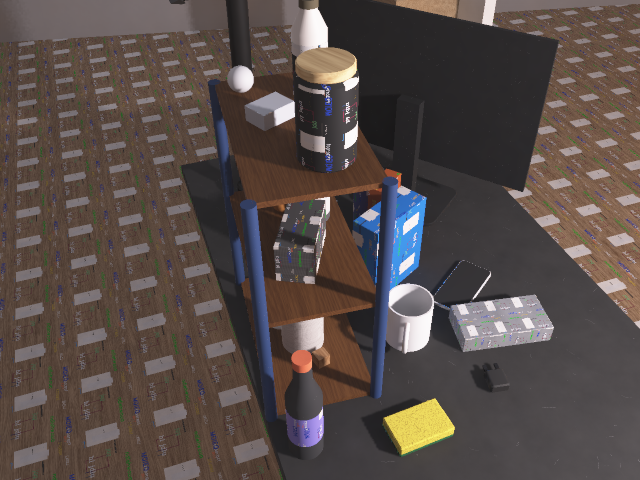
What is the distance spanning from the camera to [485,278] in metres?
1.387

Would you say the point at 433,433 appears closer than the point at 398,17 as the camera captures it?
Yes

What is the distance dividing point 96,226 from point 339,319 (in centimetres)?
179.5

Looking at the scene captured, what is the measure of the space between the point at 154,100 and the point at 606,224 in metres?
2.422

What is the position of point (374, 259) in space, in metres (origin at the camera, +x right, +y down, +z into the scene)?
(0.107, 0.038, 1.265)

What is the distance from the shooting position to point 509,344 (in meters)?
1.253

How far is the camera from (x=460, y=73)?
1344 mm

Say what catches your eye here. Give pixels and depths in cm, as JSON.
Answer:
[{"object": "ball", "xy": [240, 79], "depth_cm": 103.1}, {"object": "mug", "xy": [408, 327], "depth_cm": 118.5}]

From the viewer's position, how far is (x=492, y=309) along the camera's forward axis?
1.278 metres

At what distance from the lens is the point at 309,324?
1179 millimetres

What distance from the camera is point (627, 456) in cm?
107.4

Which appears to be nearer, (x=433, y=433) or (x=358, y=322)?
(x=433, y=433)

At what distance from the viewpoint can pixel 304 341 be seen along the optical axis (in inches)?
47.48

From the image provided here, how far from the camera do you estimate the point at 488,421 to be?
1129 mm

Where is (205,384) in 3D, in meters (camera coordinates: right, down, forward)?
(-0.380, 0.479, 2.140)

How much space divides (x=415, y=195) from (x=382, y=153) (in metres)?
0.490

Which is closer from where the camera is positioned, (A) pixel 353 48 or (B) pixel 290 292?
(B) pixel 290 292

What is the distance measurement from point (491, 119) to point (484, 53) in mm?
144
